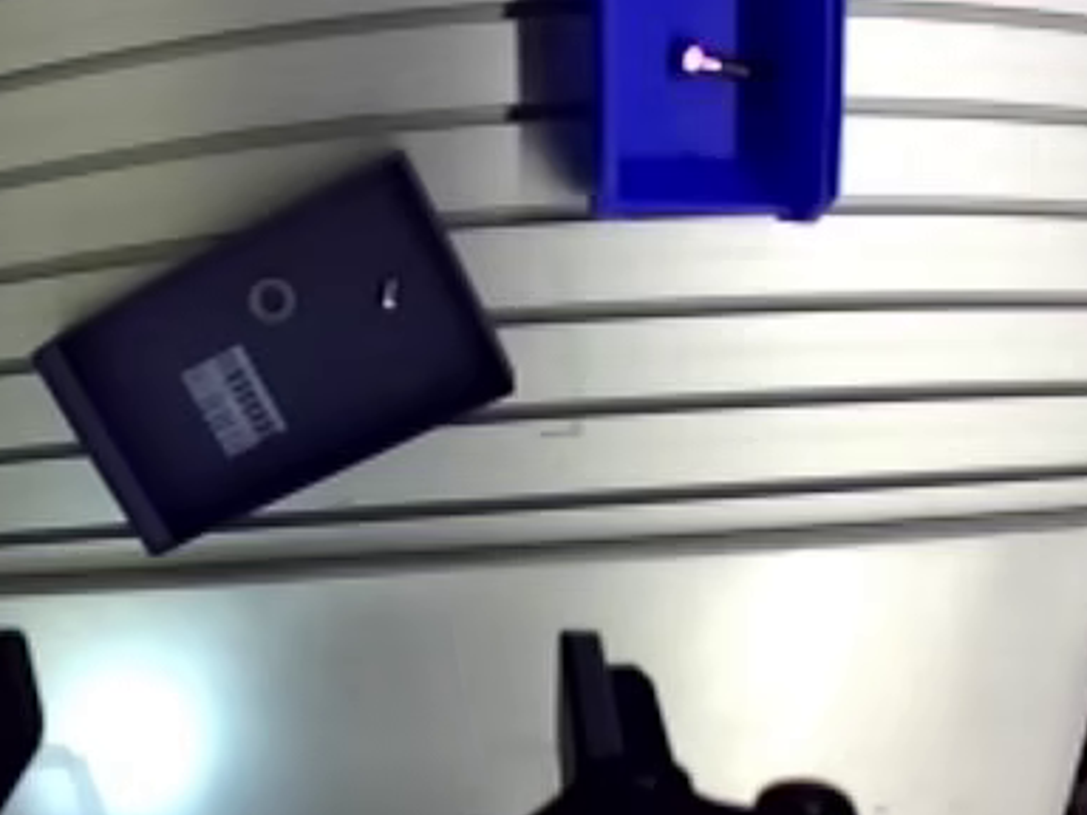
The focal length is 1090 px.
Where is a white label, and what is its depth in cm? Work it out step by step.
Pixel: (227, 391)
Endpoints: (209, 357), (257, 444)
Size in pixels = sqrt((257 - 209)^2 + (444 - 357)^2) = 99 px
Actual size ≈ 5.1 cm
Distance = focal length * actual size / size in pixels = 1090 * 5.1 / 99 = 56.2 cm
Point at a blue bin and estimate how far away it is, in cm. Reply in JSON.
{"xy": [717, 145], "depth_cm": 48.4}
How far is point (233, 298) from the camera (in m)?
0.516
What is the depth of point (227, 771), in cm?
62.8
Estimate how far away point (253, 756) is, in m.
0.624
